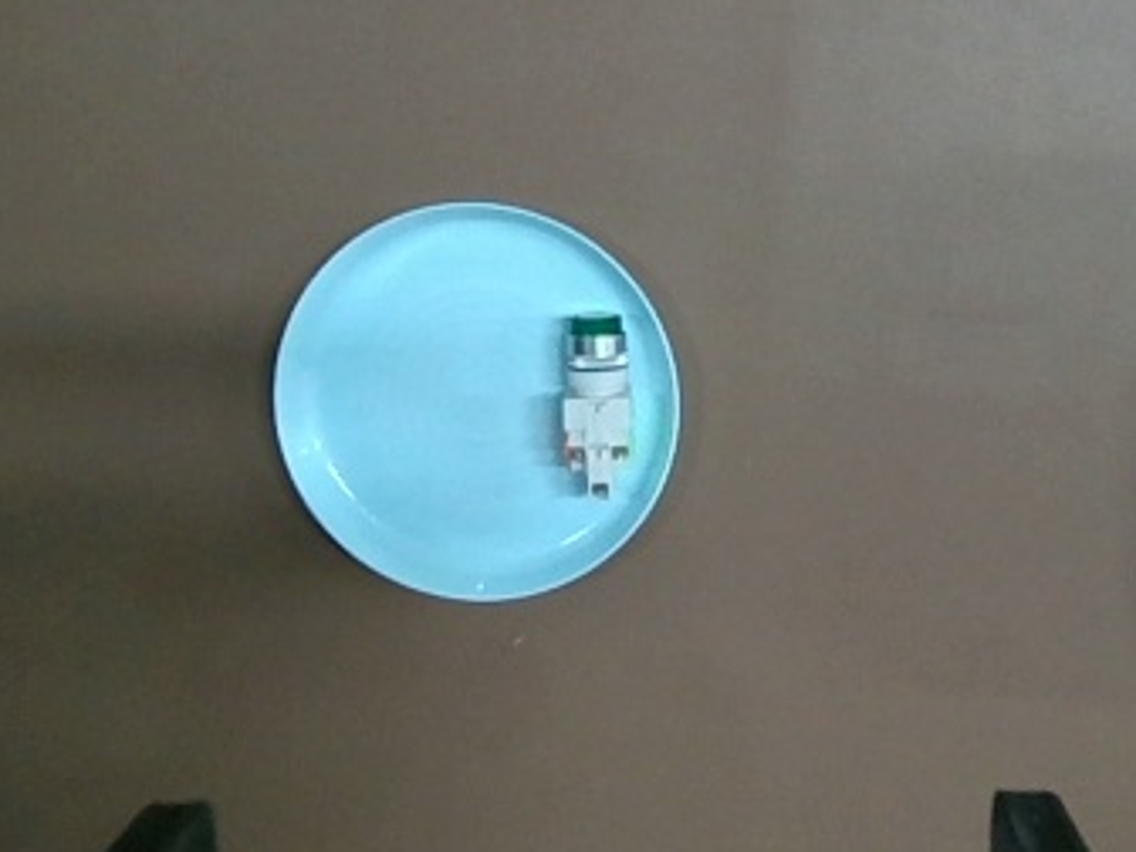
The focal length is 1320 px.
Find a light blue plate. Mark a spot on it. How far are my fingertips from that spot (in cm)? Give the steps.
Where the fingertips would meet: at (611, 828), depth ≈ 16.4 cm
Light blue plate: at (424, 336), depth ≈ 60.5 cm
Forward = object depth - fingertip depth = 60.5 - 16.4 = 44.1 cm
Right of the fingertips ≈ -11.4 cm
Down from the fingertips ≈ -6.1 cm
Total distance = √(forward² + right² + down²) = √(44.1² + (-11.4)² + (-6.1)²) = 46.0 cm
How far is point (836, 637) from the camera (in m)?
0.629
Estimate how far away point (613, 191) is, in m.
0.598
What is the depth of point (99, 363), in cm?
61.5
